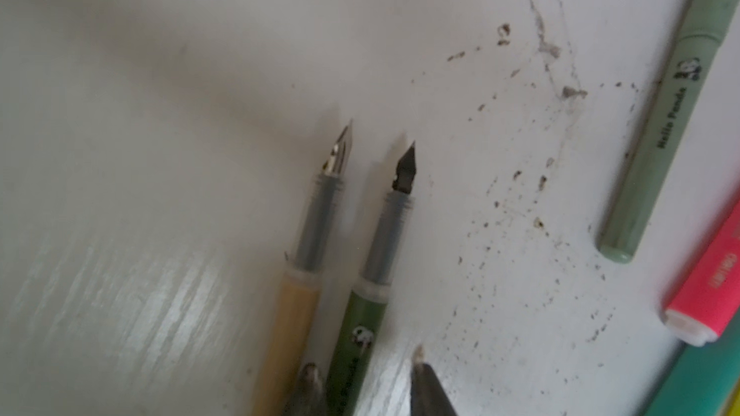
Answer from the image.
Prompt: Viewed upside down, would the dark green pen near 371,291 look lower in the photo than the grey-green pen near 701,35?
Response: no

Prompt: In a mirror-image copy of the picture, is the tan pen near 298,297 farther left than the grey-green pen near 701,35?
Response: no

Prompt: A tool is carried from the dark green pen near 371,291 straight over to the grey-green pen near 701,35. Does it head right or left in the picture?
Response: right

